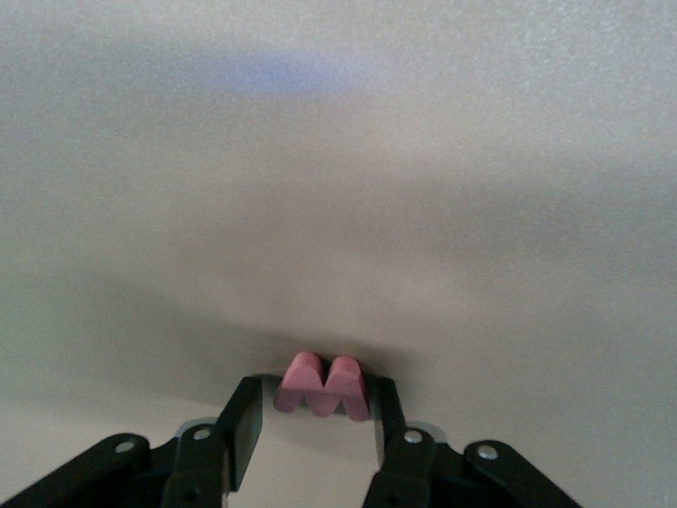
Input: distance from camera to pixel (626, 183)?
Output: 11.5 cm
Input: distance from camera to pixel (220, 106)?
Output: 11.4 cm
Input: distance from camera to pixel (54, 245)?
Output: 13.7 cm
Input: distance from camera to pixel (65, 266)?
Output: 14.0 cm
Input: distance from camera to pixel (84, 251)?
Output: 13.7 cm
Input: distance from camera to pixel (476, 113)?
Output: 11.0 cm
